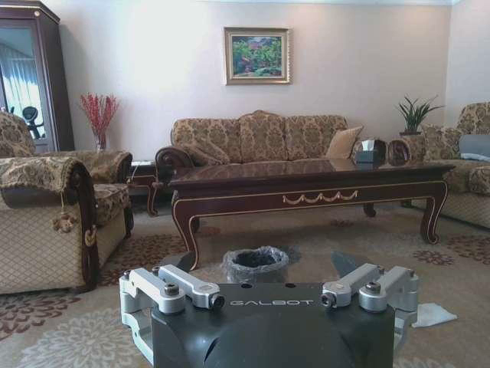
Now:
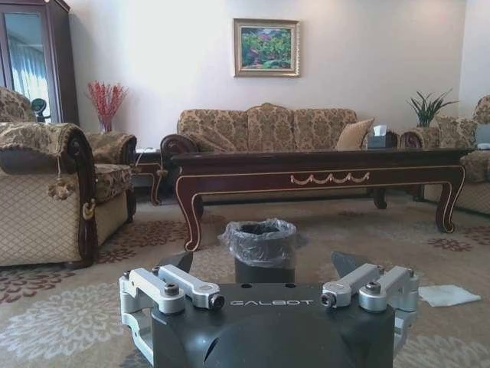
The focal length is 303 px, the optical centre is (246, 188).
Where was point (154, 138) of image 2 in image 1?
[148, 147]
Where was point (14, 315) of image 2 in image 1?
[26, 347]
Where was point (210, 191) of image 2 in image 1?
[207, 213]
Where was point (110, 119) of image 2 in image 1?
[104, 131]
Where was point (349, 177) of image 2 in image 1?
[338, 195]
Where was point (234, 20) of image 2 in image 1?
[225, 29]
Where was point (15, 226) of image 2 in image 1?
[20, 256]
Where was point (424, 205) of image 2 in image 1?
[411, 212]
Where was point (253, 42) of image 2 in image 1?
[243, 50]
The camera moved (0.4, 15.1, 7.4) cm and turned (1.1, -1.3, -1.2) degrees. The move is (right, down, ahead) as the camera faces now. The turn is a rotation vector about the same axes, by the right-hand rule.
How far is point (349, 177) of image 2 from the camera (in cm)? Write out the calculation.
In image 1: (338, 195)
Lens distortion: small
Corrected for the turn = (338, 195) rotated by (-1.1, 1.3, 1.2) degrees = (345, 203)
Parallax in y = 203 - 177 = 26 px
Pixels from centre = 203 - 188 = 15 px
Depth = (focal length * move down - pixels from centre * move ahead) / parallax = (303 * 15.1 - 15 * 7.4) / 26 = (4575.3 - 111) / 26 = 4464.3 / 26 = 171.7 cm
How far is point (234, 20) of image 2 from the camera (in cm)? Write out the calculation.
In image 1: (225, 29)
Lens distortion: small
Corrected for the turn = (225, 29) rotated by (-1.1, 1.3, 1.2) degrees = (235, 36)
Parallax in y = 36 - 20 = 16 px
Pixels from centre = 36 - 188 = -152 px
Depth = (focal length * move down - pixels from centre * move ahead) / parallax = (303 * 15.1 - (-152) * 7.4) / 16 = (4575.3 - (-1124.8)) / 16 = 5700.1 / 16 = 356.3 cm
